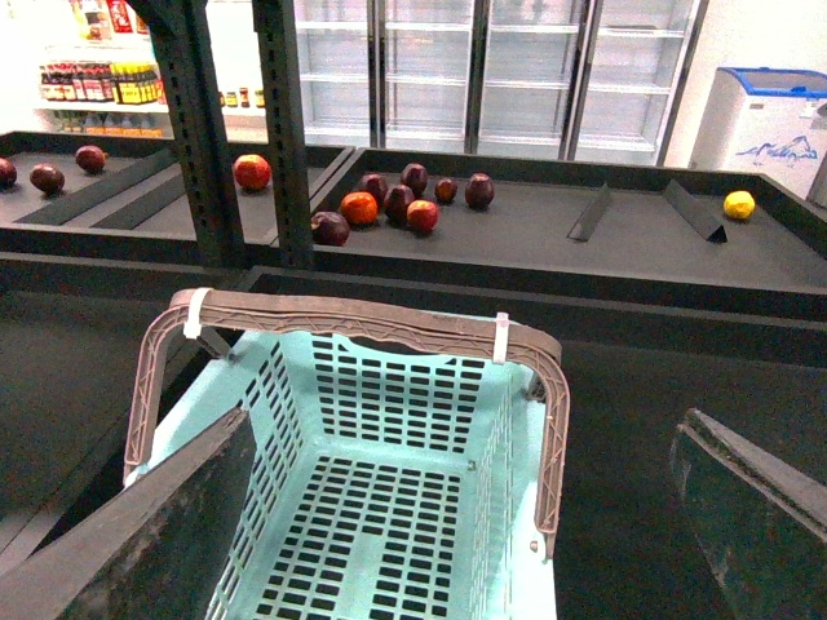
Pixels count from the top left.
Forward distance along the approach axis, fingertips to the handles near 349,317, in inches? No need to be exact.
~9 in

